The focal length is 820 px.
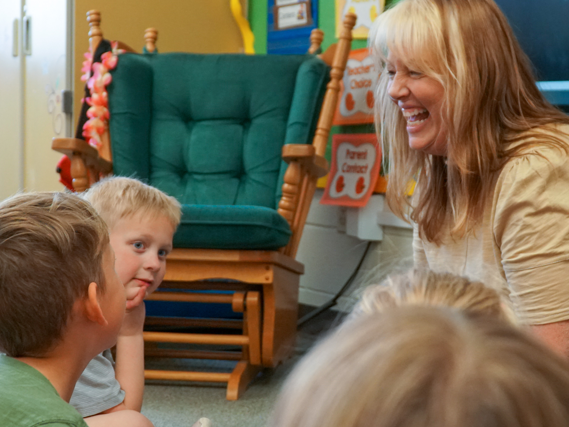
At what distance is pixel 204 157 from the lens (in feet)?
9.23

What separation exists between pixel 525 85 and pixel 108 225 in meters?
0.78

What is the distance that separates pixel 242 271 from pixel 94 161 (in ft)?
2.18

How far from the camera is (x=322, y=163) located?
2527mm

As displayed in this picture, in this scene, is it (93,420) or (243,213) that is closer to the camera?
(93,420)

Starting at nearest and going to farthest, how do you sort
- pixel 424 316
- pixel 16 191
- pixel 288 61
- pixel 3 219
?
pixel 424 316, pixel 3 219, pixel 288 61, pixel 16 191

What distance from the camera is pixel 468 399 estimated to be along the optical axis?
40 cm

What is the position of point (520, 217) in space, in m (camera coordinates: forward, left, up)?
(1.04, -0.30, 0.00)

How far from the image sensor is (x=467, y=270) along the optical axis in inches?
46.7

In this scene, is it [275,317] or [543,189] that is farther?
[275,317]

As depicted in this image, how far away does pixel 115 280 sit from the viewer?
1068 millimetres

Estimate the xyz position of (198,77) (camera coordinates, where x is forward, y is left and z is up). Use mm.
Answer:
(2868, 303, 478)

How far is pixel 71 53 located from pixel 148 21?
0.36 metres

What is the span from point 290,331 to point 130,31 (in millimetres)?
1483

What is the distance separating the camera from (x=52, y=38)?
329cm

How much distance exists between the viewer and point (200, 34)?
11.5 ft

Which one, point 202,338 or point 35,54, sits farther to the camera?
point 35,54

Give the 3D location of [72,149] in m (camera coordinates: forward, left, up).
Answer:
(2.51, 0.66, 0.20)

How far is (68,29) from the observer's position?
3193 mm

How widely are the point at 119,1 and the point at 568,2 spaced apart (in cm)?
186

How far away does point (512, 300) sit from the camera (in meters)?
1.07

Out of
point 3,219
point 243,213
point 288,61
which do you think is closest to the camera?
point 3,219

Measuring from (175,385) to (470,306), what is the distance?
2.01 meters
